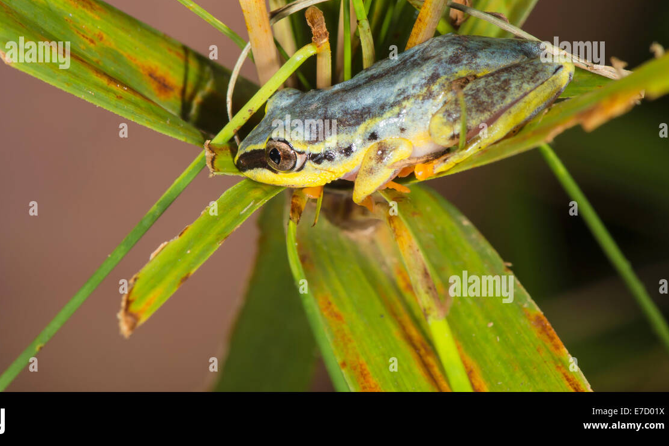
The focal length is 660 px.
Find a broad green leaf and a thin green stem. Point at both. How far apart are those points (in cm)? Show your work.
Broad green leaf: pixel (483, 320), depth ~ 6.0 cm
Thin green stem: pixel (150, 219), depth ~ 5.2 cm
Difference in the image plane ~ 3.0 cm
Depth difference = 6.0 - 5.2 = 0.8 cm
Straight-line distance = sqrt(difference in the image plane**2 + depth difference**2) = sqrt(3.0**2 + 0.8**2) = 3.1 cm
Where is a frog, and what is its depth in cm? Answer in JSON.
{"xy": [402, 115], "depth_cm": 6.0}
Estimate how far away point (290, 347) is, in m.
0.088
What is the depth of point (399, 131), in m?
0.061
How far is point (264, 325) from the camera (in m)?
0.087
